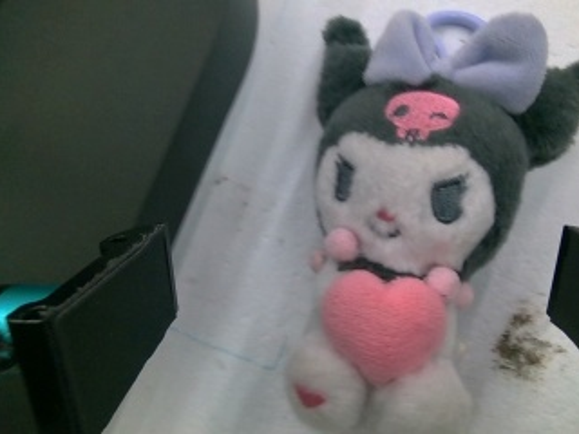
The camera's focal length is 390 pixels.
open gripper how much for the pink heart? Approximately 1.1 inches
How far does the small plush toy lie from the point of view of this shot? Approximately 3.9 inches
What's the distance from my viewpoint to the small brown stain at pixel <523, 349>? Approximately 5.3 inches
Next, the distance between the small brown stain at pixel <523, 349> and the small plush toy at pixel <442, 122>. Approximately 3.4 inches
